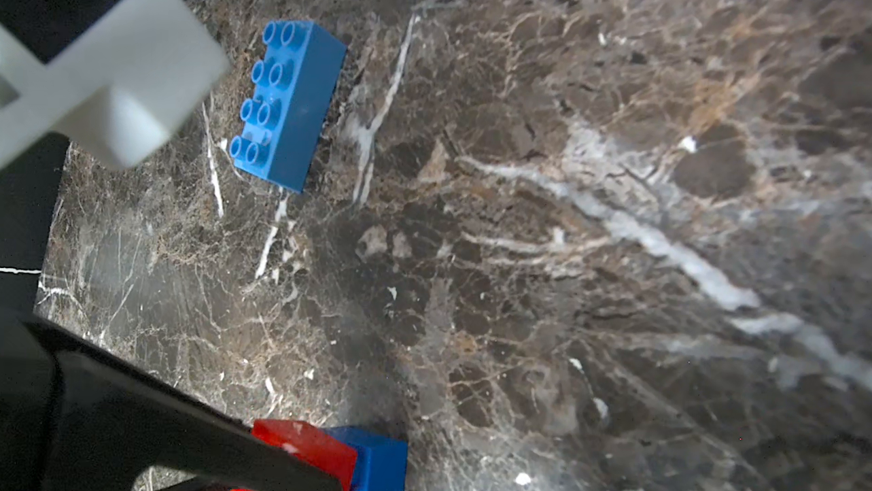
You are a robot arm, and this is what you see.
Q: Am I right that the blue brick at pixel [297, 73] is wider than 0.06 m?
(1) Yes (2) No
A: 2
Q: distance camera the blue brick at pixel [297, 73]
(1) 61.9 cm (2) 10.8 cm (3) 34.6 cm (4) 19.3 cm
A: 4
